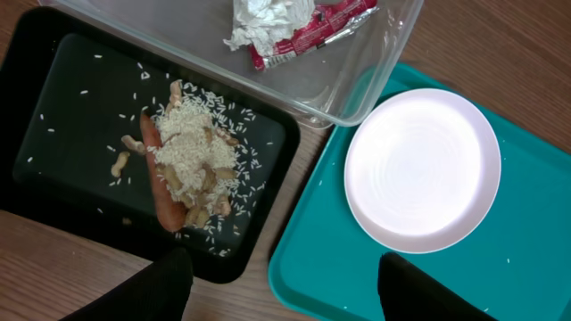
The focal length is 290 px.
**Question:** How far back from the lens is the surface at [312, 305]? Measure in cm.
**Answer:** 34.2 centimeters

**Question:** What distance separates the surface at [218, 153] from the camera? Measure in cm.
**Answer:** 30.7 centimeters

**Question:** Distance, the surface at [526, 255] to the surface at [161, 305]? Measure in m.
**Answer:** 0.465 meters

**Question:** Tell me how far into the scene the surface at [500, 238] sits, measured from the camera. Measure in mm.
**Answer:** 366 millimeters

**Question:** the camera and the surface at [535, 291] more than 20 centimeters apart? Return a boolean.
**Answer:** true

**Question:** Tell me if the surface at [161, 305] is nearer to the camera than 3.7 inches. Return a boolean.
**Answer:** true

